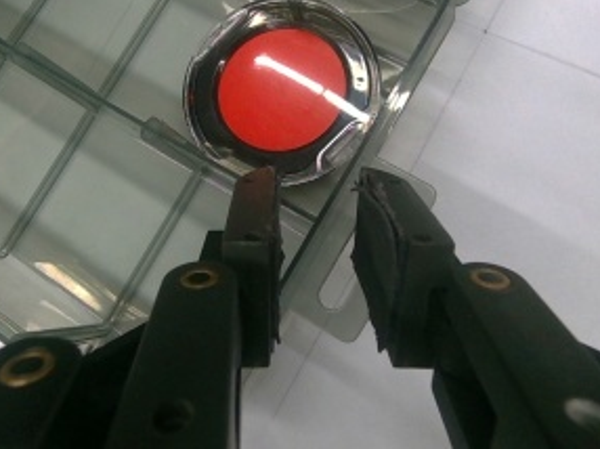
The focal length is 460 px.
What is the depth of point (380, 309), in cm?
8.2
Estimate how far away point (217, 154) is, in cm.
14.0
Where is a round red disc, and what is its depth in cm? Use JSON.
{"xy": [284, 70], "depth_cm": 13.9}
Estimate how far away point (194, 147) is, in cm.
15.4
